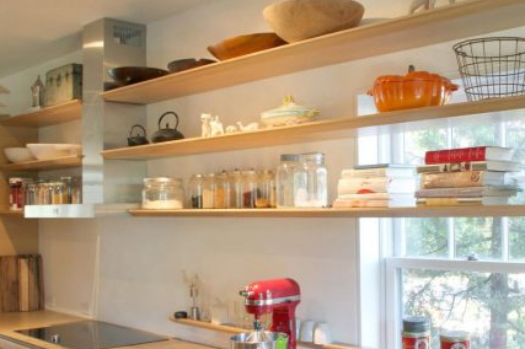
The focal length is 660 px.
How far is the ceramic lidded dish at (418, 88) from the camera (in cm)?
219.1
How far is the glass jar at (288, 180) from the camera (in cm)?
276.4
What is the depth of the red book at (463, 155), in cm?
207.4
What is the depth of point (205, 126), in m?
3.072
